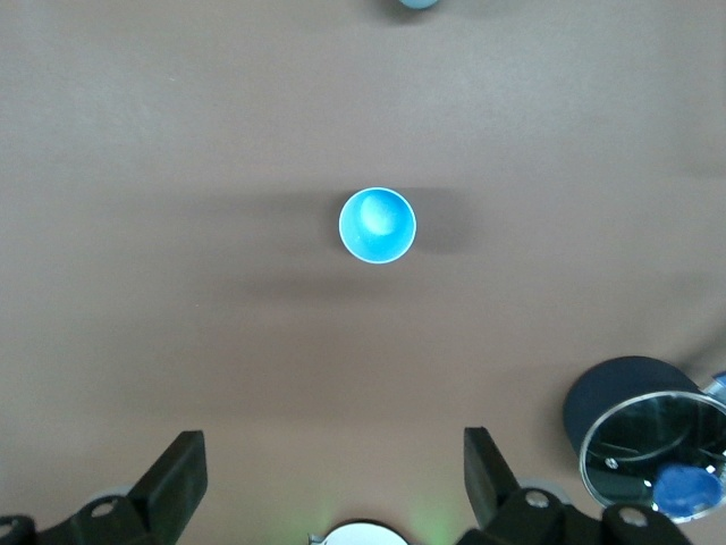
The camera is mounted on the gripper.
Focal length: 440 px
1. Please say distance from gripper finger tip until the blue cup at column 377, row 226. I need it in cm.
35.3 cm
